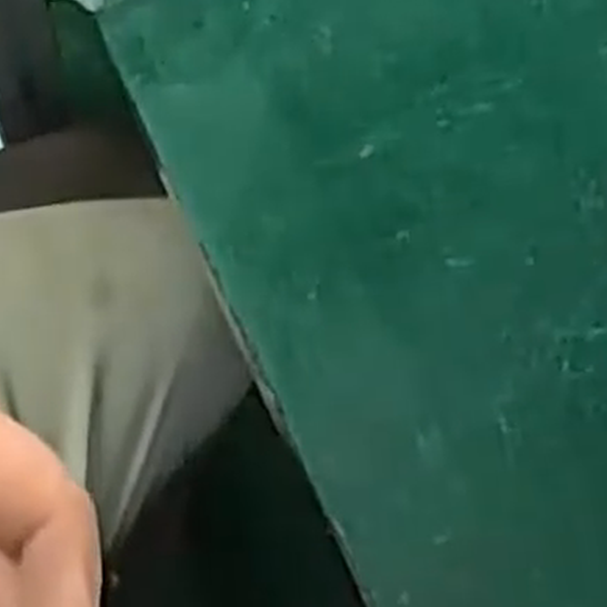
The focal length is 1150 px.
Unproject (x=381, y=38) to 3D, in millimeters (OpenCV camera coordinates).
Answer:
(27, -94, 410)

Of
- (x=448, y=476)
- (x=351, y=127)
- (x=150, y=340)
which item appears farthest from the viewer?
(x=150, y=340)

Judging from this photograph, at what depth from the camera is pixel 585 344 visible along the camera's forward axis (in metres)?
0.371

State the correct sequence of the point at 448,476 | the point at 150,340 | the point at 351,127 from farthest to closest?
the point at 150,340 > the point at 351,127 > the point at 448,476

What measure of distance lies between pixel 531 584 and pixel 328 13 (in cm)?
20.3

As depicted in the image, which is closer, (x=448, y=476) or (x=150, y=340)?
(x=448, y=476)

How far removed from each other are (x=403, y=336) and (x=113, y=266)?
0.693ft

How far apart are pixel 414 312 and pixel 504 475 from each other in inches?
2.18

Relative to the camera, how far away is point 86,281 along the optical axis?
0.532 metres

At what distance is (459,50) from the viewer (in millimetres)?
410

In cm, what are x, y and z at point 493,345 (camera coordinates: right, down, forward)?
(5.7, 1.2, 36.8)

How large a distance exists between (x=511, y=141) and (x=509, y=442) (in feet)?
0.335

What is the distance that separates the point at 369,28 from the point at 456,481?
6.39 inches

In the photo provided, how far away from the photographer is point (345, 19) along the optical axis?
0.411 meters

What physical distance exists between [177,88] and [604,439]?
6.97 inches

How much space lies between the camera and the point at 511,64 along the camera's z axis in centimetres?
40.8

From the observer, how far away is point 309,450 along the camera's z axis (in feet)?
1.151

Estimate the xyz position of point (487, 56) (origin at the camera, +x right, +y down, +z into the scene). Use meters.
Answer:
(0.063, -0.086, 0.410)

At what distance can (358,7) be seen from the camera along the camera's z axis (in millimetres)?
413

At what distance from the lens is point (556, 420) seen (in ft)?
1.185

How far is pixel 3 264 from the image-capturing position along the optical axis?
0.520 m

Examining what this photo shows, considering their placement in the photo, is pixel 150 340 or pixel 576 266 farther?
pixel 150 340

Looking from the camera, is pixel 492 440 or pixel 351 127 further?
pixel 351 127
